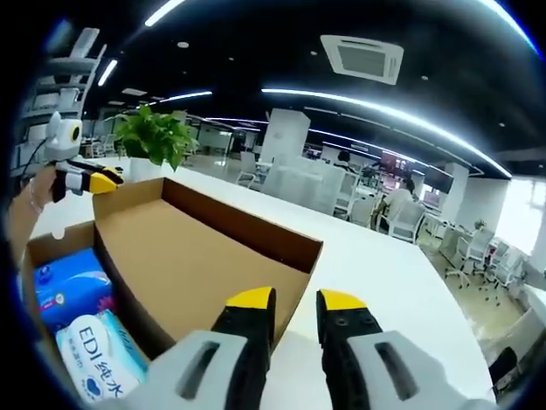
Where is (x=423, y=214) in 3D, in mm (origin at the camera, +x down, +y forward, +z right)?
(124, 1811, 1965)

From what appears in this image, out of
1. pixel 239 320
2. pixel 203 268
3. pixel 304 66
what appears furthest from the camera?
pixel 304 66

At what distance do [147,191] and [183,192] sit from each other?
0.243ft

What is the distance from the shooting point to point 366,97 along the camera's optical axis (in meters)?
2.650

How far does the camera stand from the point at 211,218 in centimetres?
23.9

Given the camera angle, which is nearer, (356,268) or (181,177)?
(356,268)

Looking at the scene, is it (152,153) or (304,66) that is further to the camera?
(304,66)

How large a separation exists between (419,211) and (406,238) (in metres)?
0.394

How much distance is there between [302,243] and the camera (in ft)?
0.611

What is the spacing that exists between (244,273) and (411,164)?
10.558ft

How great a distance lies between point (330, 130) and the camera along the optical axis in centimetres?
454.9

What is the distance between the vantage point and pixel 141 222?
19.6 cm

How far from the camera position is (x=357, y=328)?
6.1cm

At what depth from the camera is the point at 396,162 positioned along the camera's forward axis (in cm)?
246.8

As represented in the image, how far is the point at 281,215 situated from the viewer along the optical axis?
694mm

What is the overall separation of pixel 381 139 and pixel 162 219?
5.401 meters

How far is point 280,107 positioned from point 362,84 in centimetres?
265.4

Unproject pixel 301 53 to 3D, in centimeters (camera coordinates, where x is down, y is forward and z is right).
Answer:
(-221.2, 197.1, 35.8)

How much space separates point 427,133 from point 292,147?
3555mm

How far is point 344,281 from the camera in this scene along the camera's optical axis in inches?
13.68

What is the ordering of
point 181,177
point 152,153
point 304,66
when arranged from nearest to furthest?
point 152,153, point 181,177, point 304,66

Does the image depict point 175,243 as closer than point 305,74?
Yes

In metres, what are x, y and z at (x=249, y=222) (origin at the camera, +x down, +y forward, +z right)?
(0.021, 0.216, -0.028)
